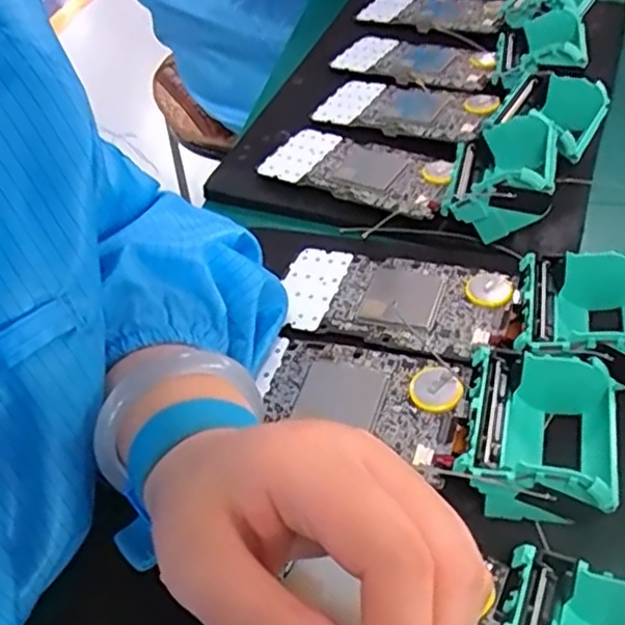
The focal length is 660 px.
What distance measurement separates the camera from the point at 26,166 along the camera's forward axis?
0.231 m

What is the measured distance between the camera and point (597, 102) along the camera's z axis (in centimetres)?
44.1

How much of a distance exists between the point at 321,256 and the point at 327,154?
99 millimetres

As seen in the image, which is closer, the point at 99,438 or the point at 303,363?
the point at 99,438

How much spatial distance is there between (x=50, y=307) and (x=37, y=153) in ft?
0.178

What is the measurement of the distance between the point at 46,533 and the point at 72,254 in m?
0.103

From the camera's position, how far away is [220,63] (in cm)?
84.7

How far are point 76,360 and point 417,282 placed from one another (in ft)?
0.653

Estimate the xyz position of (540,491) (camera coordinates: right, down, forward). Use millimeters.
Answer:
(91, 71, 263)

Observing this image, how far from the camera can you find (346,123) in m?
0.492

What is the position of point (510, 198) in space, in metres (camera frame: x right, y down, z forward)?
(0.111, -0.064, 0.372)

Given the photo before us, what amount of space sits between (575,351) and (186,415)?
176 mm

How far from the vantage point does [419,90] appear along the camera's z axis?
512mm

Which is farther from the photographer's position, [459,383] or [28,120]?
[459,383]

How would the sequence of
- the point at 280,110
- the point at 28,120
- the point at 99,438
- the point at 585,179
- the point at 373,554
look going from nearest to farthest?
the point at 373,554 < the point at 28,120 < the point at 99,438 < the point at 585,179 < the point at 280,110

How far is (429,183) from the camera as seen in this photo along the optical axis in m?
0.426

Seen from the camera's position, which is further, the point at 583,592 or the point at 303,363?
the point at 303,363

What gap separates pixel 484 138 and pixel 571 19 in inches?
6.27

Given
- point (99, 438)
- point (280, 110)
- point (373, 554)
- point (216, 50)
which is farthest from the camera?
point (216, 50)

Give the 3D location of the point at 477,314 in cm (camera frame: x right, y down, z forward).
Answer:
(8.5, 0.1, 34.4)

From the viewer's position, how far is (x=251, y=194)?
1.481 ft

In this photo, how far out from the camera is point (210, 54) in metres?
0.845

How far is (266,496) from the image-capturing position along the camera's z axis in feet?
0.553
